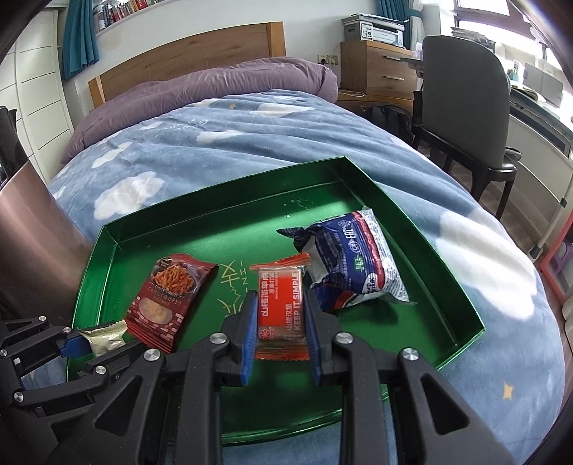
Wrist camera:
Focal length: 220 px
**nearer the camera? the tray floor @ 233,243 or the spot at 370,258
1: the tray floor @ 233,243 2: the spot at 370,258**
2

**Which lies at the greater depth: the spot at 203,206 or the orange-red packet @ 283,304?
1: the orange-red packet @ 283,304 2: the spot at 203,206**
2

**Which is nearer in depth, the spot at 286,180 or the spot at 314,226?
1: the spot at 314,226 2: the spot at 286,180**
1

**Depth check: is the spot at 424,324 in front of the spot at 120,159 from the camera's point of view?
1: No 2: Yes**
2

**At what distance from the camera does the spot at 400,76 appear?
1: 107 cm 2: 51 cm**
1

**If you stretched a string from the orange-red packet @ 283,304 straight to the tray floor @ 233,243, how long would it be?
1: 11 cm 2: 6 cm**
1

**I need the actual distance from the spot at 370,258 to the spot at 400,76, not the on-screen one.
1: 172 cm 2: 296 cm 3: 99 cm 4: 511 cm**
1

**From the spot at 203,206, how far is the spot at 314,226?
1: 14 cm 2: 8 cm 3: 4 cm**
1

